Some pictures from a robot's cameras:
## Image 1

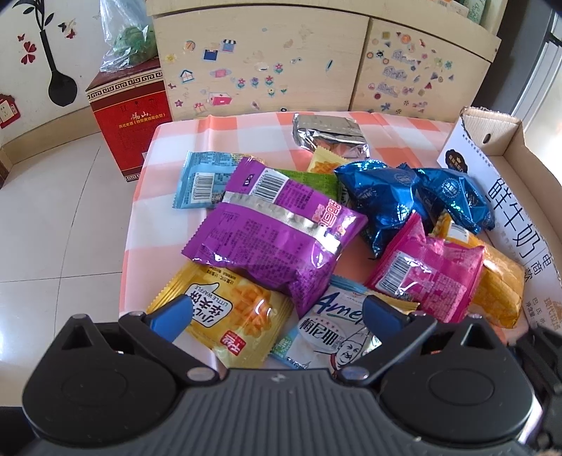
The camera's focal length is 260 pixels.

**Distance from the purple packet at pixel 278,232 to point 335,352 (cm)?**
About 8.3 cm.

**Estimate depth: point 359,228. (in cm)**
It's roughly 19.2 cm from the lens.

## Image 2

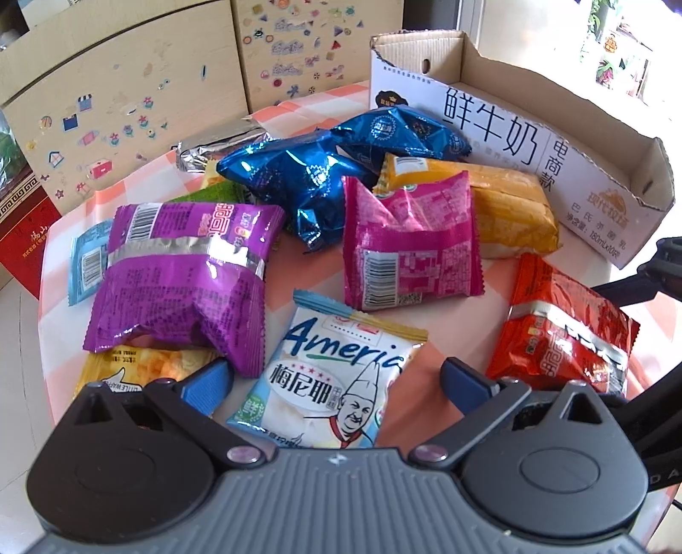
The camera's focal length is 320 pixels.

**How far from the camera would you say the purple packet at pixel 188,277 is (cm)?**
About 13.3 cm.

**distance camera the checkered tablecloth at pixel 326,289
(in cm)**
Estimated at 17.7 cm.

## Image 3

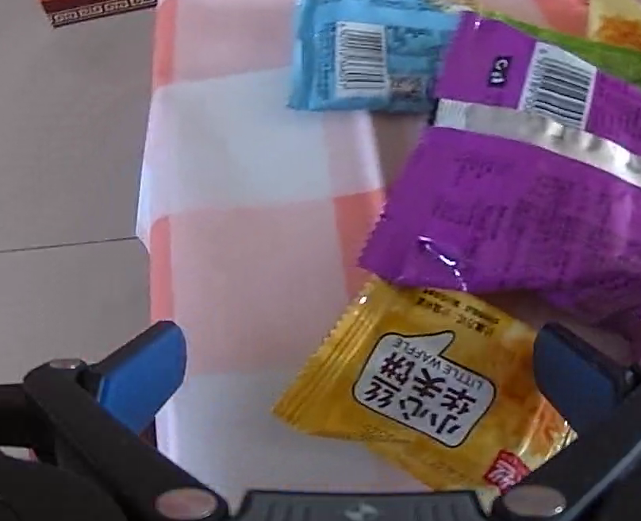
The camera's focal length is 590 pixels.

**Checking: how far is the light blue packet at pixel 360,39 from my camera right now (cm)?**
20.5 cm.

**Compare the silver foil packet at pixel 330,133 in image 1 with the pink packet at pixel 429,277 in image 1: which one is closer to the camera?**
The pink packet.

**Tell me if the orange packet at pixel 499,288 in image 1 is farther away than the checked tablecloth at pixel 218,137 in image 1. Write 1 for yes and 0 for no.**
0

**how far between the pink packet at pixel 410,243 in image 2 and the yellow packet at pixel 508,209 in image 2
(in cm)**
Estimated: 7.0 cm.

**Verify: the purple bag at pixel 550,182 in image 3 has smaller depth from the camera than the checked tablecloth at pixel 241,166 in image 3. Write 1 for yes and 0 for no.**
1

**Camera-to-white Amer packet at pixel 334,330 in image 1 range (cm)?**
Approximately 14.9 cm.

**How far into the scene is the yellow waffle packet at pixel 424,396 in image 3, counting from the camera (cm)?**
The depth is 15.7 cm.

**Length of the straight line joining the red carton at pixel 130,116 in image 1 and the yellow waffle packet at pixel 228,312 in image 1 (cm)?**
Estimated: 52.0 cm.

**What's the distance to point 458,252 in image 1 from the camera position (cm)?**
About 15.2 cm.

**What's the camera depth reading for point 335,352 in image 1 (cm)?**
It's roughly 13.9 cm from the lens.

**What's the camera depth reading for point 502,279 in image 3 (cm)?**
15.8 cm, roughly.

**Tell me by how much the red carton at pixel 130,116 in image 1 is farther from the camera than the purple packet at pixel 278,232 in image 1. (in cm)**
Roughly 29.3 cm farther from the camera.

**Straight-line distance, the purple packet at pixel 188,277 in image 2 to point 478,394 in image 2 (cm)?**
Best guess: 12.8 cm.

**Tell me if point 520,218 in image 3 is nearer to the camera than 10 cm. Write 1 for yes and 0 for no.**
0

